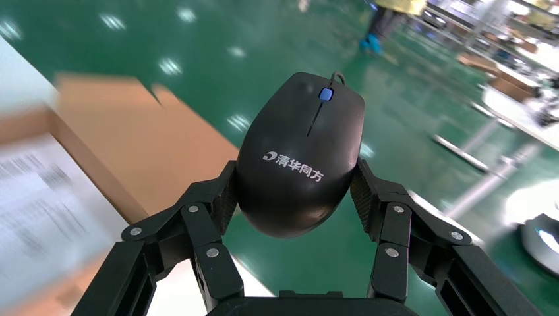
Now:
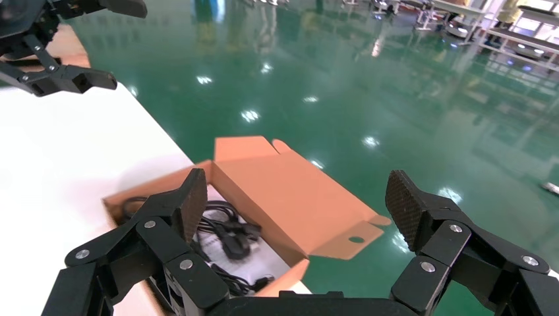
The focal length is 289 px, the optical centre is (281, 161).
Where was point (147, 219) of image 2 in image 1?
on the gripper
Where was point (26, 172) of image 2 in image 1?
out of view
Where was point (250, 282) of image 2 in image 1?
hidden
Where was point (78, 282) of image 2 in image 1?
on the gripper
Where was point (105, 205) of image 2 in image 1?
out of view
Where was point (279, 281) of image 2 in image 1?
hidden
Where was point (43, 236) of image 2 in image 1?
out of view
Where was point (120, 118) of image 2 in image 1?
out of view
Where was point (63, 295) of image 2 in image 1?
on the gripper
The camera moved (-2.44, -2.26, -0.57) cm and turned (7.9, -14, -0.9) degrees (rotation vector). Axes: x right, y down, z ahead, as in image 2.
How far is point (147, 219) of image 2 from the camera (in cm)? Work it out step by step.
In image 1: it moves with the camera, so can't triangulate
Depth: about 10.2 cm
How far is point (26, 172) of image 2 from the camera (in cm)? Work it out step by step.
In image 1: out of view, so can't triangulate
Depth: about 46.5 cm
